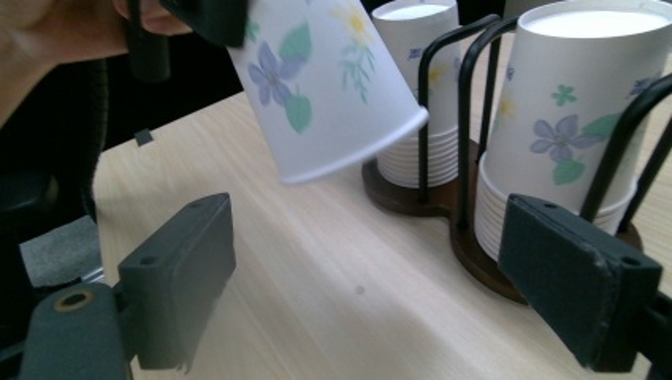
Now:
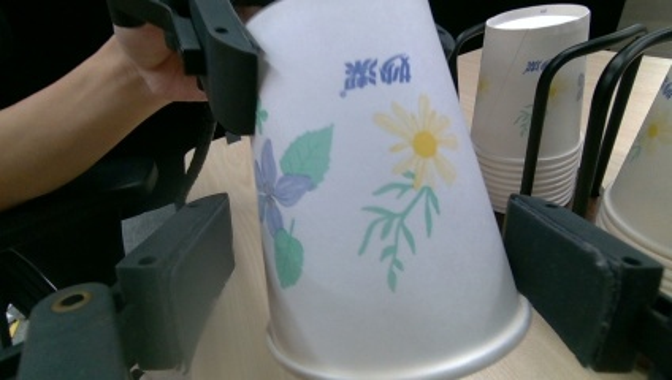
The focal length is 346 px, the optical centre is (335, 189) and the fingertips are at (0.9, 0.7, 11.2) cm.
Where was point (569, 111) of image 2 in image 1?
[450, 92]
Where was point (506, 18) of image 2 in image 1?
[390, 8]
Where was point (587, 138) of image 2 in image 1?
[458, 118]
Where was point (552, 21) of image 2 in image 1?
[426, 11]
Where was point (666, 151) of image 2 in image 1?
[513, 124]
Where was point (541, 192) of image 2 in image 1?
[435, 165]
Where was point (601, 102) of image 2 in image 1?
[464, 85]
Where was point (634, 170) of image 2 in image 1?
[495, 142]
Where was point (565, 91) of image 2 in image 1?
[444, 74]
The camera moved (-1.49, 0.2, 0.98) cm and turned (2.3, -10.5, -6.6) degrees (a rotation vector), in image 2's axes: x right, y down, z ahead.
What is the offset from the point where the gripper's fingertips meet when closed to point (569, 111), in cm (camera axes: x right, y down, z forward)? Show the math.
Same point in image 1: (450, 92)
Lens distortion: small
Without the rotation = (450, 92) rotated by (-2.3, 10.5, 6.6) degrees = (535, 118)
Parallax in x = 535 - 569 = -34 px
Pixels from centre = 535 - 335 = 200 px
Depth = (focal length * move right - pixels from centre * move ahead) / parallax = (346 * (-1.49) - 200 * 0.98) / (-34) = (-515.54 - 196) / (-34) = -711.54 / (-34) = 20.9 cm
Right of the camera ≈ 14.3 cm
Down from the camera ≈ -4.8 cm
From the fingertips = (right, down, depth) - fingertips = (14.3, -4.8, 20.9) - (0.9, 0.7, 11.2) = (13.4, -5.5, 9.7) cm
If I closed now, would that point be between the fingertips? no
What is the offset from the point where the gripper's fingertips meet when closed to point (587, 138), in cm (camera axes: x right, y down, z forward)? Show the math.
Same point in image 1: (458, 118)
Lens distortion: small
Without the rotation = (458, 118) rotated by (-2.3, 10.5, 6.6) degrees = (541, 146)
Parallax in x = 541 - 587 = -46 px
Pixels from centre = 541 - 335 = 206 px
Depth = (focal length * move right - pixels from centre * move ahead) / parallax = (346 * (-1.49) - 206 * 0.98) / (-46) = (-515.54 - 201.88) / (-46) = -717.42 / (-46) = 15.6 cm
Right of the camera = (x - centre x) * depth / focal length = (587 - 335) * 15.6 / 346 = 11.4 cm
Down from the camera = (y - centre y) * depth / focal length = (138 - 189) * 15.6 / 346 = -2.3 cm
From the fingertips = (right, down, depth) - fingertips = (11.4, -2.3, 15.6) - (0.9, 0.7, 11.2) = (10.5, -3.0, 4.4) cm
If I closed now, would that point be between the fingertips? no
